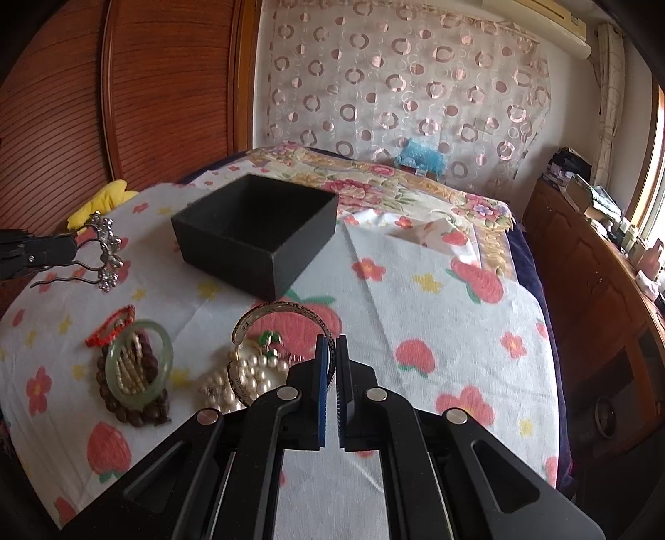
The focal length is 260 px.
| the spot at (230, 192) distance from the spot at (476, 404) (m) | 0.330 |
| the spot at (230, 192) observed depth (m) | 0.275 |
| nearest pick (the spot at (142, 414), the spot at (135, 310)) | spot at (142, 414) |
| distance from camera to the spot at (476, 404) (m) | 0.162 |
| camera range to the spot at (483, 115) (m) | 1.332 |
